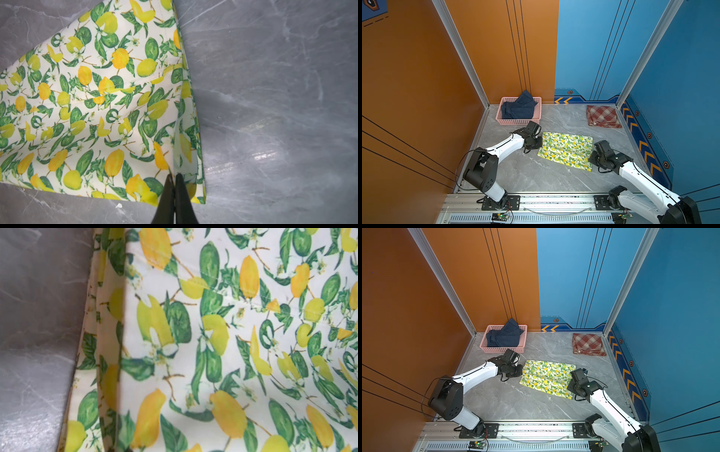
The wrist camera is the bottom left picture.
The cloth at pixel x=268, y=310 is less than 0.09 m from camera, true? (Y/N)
N
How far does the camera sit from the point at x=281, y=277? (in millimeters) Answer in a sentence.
The point at x=281, y=277 is at a depth of 196 mm.
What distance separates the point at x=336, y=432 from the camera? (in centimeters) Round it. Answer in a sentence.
From the lens, the point at x=336, y=432 is about 19 cm away.
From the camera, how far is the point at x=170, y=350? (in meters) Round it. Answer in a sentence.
The camera sees the point at x=170, y=350 at a depth of 0.12 m.
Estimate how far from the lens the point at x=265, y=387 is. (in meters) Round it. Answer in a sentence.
The estimated depth of the point at x=265, y=387 from the camera is 0.18 m.
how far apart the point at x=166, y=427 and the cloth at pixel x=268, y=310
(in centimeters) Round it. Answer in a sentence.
The real-world distance between the point at x=166, y=427 and the cloth at pixel x=268, y=310 is approximately 12 cm.
